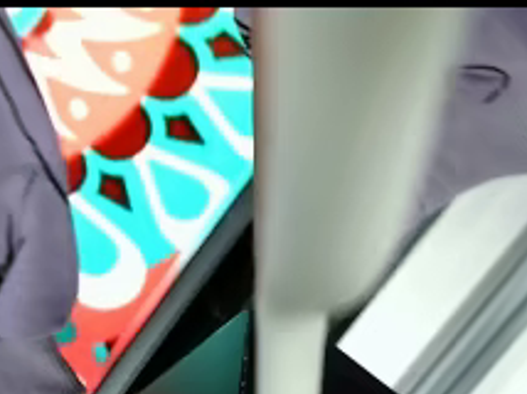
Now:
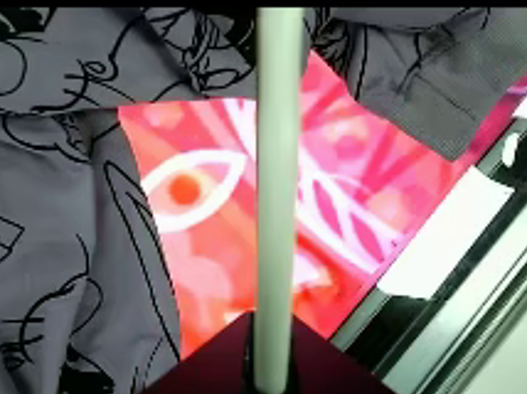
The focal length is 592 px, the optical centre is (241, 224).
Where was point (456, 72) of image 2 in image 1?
out of view
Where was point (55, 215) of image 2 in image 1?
out of view
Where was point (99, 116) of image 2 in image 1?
out of view
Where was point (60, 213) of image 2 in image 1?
out of view
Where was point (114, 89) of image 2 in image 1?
out of view
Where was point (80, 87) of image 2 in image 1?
out of view
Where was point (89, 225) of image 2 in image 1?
out of view
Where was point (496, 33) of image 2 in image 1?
out of view
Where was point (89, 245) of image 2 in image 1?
out of view
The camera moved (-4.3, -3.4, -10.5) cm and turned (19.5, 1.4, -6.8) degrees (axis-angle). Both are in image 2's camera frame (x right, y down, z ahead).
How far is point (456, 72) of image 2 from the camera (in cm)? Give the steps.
In image 1: out of view, so can't triangulate
Depth by eye ≈ 34.3 cm
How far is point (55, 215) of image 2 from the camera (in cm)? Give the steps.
In image 1: out of view, so can't triangulate
Depth by eye ≈ 31.5 cm
